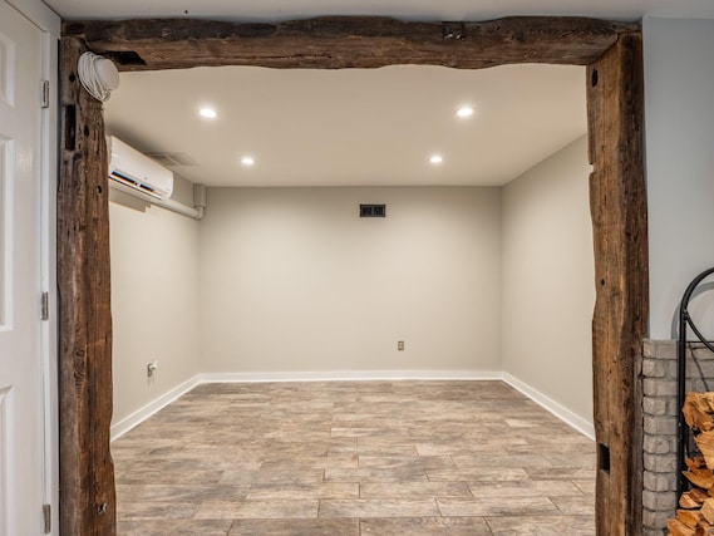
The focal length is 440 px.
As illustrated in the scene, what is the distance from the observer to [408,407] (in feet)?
14.0

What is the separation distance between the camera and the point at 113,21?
1794mm

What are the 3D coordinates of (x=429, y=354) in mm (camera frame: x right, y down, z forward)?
(908, 1076, 5418)

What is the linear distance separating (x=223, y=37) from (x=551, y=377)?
3879mm

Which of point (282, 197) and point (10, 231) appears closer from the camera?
point (10, 231)

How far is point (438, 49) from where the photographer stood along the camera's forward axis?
1.79m

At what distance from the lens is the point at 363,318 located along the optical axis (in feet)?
17.9

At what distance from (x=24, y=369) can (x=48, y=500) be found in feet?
1.71

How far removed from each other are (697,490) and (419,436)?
206 cm

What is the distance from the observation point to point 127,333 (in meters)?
3.74

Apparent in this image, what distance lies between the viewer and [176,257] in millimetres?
4767

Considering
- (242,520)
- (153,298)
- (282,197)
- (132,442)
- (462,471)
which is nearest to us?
(242,520)

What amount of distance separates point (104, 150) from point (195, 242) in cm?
350

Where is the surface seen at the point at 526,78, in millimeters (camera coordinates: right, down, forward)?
(964, -1077, 2459)

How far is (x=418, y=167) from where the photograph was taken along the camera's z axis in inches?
177

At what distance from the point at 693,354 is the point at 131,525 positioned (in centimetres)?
275

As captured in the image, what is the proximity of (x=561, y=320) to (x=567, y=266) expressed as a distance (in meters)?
0.51

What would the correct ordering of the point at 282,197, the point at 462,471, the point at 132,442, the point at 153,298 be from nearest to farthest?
the point at 462,471
the point at 132,442
the point at 153,298
the point at 282,197

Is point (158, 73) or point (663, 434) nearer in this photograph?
point (663, 434)

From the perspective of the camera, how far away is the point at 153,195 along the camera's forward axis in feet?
12.9

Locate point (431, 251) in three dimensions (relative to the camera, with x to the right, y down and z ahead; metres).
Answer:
(0.93, -0.20, 5.43)

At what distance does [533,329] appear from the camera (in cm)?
451

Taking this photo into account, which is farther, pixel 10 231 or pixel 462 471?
pixel 462 471
